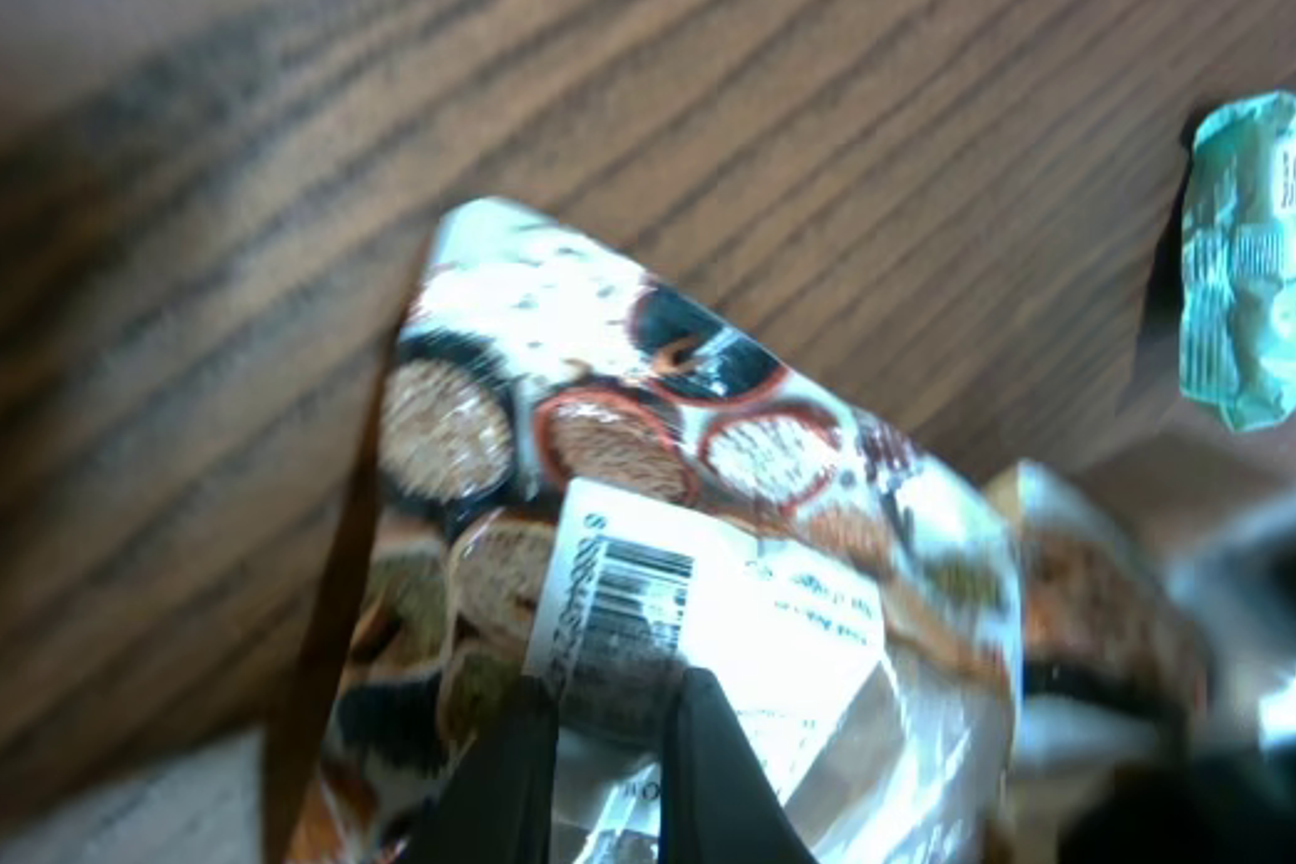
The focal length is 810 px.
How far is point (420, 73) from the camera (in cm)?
7.9
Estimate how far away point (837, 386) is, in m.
0.136
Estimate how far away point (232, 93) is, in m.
0.070
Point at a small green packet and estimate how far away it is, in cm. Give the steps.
Position in the image: (1267, 212)
Edge pixels: (1266, 95), (1266, 425)
Size in the image = 425 - 95 = 330 px
True size: about 7.8 cm
Depth = focal length * true size / size in the image = 810 * 7.8 / 330 = 19.1 cm
